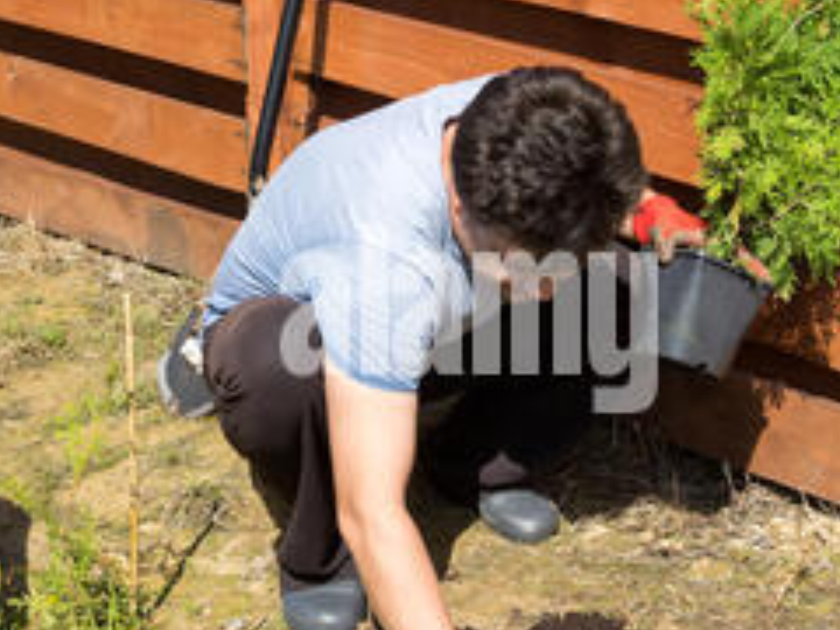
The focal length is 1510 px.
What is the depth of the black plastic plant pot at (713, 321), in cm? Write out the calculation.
Edges: (712, 255), (712, 376)
Actual span ≈ 24.3 cm
Span in the image = 376 - 255 = 121 px
Depth = focal length × actual span / span in the image = 1510 × 24.3 / 121 = 303.2 cm
